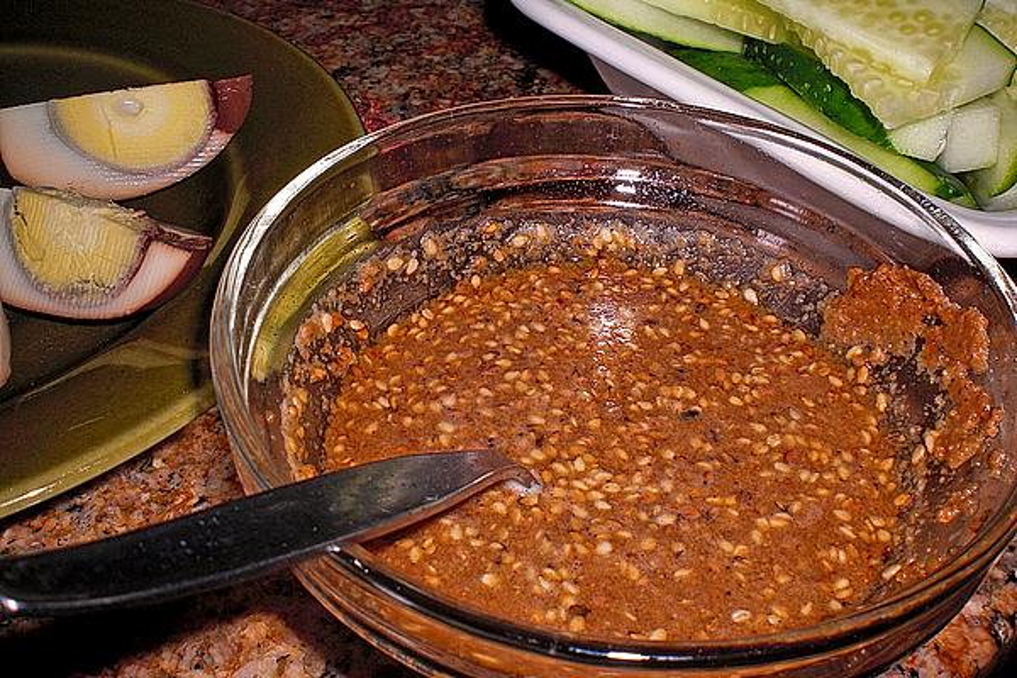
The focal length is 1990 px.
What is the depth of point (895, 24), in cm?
45.4
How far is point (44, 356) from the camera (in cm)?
42.1
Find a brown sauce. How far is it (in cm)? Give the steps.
Location: (631, 451)
Edges: (346, 385), (895, 517)
Size in pixels = sqrt((895 - 346)**2 + (517 - 385)**2) = 565 px
Physical size ~ 10.9 cm
Distance = focal length * physical size / size in pixels = 1990 * 10.9 / 565 = 38.4 cm
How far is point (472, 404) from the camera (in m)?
0.39
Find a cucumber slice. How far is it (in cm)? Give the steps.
Location: (821, 124)
Edges: (672, 50), (973, 205)
Size in pixels = sqrt((973 - 672)**2 + (205 - 50)**2) = 339 px
Physical size ~ 8.0 cm
Distance = focal length * physical size / size in pixels = 1990 * 8.0 / 339 = 47.0 cm
